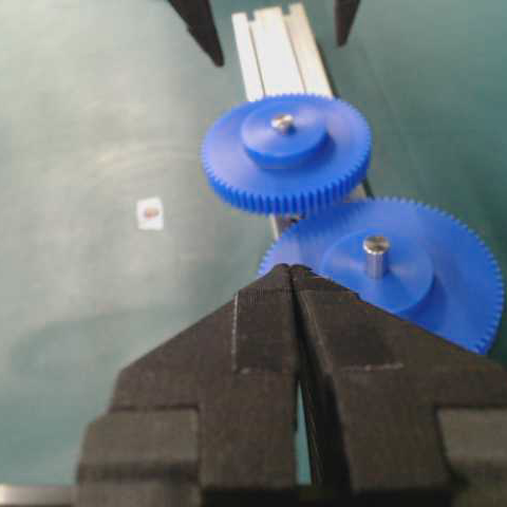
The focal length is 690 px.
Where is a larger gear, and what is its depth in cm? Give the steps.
Pixel: (402, 275)
Edge pixels: (296, 223), (502, 297)
Size in pixels = sqrt((502 - 296)^2 + (297 - 223)^2) = 219 px
True size ≈ 11.8 cm
Distance = focal length * true size / size in pixels = 690 * 11.8 / 219 = 37.2 cm
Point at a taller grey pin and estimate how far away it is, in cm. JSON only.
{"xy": [377, 254], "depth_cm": 33.2}
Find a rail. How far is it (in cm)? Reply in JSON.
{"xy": [277, 41], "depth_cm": 57.0}
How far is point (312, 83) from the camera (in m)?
0.53
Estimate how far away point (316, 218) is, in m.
0.39
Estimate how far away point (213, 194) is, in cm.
49.7
